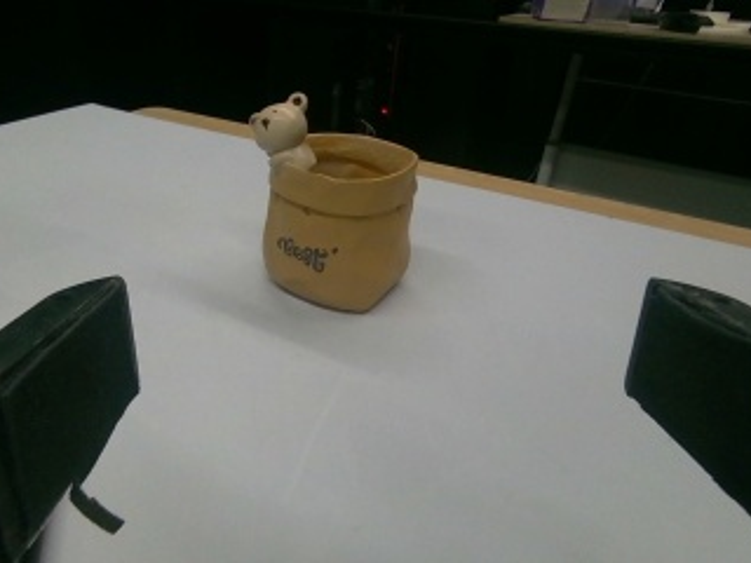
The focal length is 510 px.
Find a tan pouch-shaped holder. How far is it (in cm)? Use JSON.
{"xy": [341, 205], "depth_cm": 24.4}
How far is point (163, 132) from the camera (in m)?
0.546
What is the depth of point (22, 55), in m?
1.210
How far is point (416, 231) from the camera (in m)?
0.369
